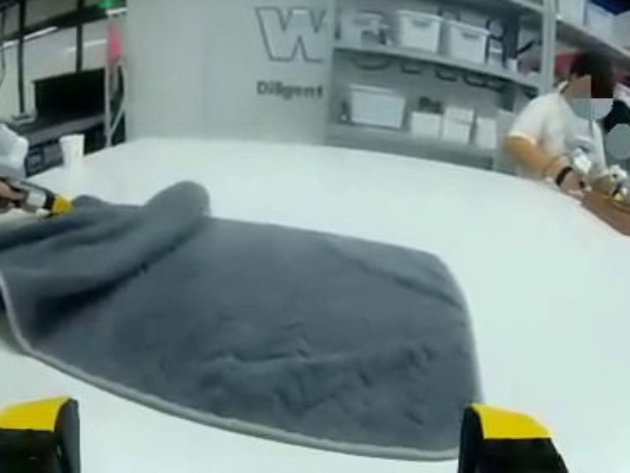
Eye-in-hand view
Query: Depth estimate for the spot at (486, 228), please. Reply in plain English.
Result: Approximately 62.4 centimetres.
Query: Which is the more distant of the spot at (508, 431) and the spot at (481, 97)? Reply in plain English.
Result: It would be the spot at (481, 97).
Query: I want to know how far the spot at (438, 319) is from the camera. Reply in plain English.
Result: I'd say 33.5 centimetres.
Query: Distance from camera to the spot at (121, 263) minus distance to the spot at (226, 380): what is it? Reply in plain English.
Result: 11.6 centimetres behind.
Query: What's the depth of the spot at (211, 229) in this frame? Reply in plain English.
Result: It's about 47.9 centimetres away.
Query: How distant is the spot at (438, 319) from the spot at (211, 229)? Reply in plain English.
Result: Looks like 31.6 centimetres.
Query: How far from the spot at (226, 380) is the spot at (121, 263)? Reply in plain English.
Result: About 20.5 centimetres.
